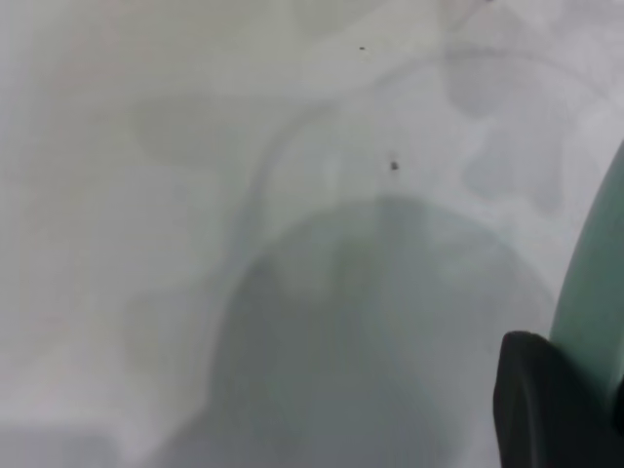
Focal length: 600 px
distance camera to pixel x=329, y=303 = 25.0 cm.
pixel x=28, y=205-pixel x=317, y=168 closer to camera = Pixel x=28, y=205.
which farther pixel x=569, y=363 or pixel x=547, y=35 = Pixel x=547, y=35.
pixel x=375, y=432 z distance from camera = 24.4 cm.
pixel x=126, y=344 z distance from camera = 20.8 cm.
